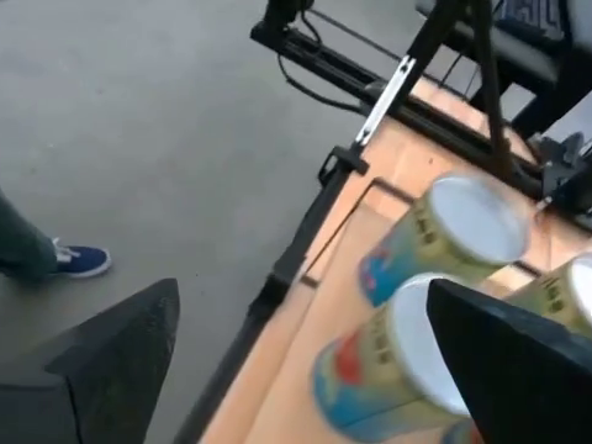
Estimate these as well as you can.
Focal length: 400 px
If the arm jogs its gripper a bit to the left in the camera image, does that move it away from or toward the yellow-green can located at (591, 295)?
away from
Suppose a hand passes sideways just in front of the lens, blocking the yellow-green can located at (591, 295) later than the blue-and-cream can located at (460, 234). From which side, right or left, did it enter?
left
